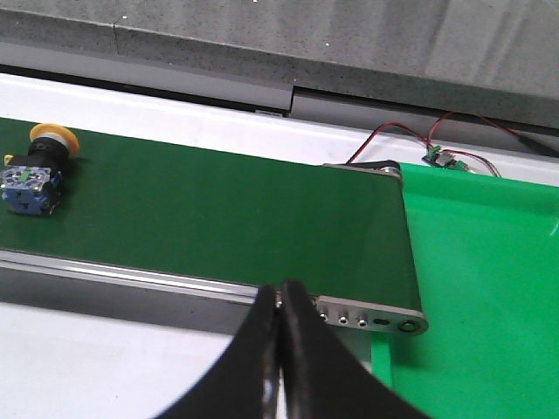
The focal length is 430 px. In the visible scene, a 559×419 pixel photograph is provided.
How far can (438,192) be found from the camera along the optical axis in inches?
19.36

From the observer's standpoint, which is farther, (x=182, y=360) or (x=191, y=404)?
(x=182, y=360)

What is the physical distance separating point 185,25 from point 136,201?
0.933 feet

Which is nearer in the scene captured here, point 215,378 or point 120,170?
point 215,378

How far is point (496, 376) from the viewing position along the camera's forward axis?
1.138ft

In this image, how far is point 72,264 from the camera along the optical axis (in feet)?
1.00

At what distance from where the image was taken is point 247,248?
0.33 meters

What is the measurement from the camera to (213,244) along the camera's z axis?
1.081 ft

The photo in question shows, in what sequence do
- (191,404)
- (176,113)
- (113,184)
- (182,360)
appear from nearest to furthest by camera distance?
(191,404)
(182,360)
(113,184)
(176,113)

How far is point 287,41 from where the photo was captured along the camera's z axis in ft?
1.78

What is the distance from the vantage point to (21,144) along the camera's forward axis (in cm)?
38.4

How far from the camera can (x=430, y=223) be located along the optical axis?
469 millimetres

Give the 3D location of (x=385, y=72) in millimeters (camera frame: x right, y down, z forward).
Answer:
(130, -152, 516)

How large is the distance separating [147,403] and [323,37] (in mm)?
467

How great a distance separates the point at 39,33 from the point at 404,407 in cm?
60.5

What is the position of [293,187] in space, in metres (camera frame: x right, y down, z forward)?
(0.015, -0.011, 0.387)

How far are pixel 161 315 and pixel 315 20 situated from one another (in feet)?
1.49

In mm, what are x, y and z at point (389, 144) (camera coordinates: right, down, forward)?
(149, -72, 567)

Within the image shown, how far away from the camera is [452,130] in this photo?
1.897 ft

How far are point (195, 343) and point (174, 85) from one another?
14.12 inches

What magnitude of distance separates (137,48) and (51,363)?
0.37 metres

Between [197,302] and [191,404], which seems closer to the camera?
[191,404]

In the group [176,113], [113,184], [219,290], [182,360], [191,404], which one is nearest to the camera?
[191,404]
